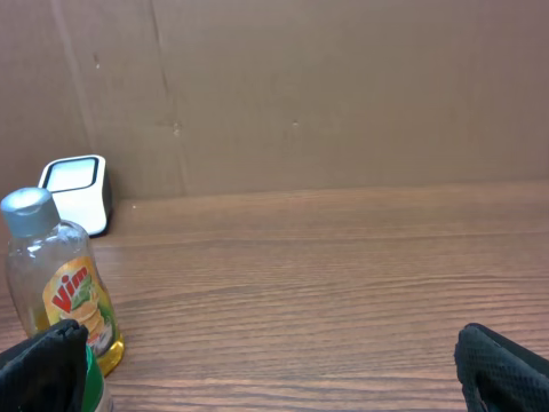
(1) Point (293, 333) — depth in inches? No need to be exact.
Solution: Approximately 13 inches
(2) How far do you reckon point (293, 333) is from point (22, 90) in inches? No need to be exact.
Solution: Approximately 22 inches
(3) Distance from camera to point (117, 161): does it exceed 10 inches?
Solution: Yes
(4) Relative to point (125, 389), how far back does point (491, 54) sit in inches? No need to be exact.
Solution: Approximately 9 inches
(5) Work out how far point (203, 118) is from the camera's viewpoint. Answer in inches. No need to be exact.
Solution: Approximately 23 inches
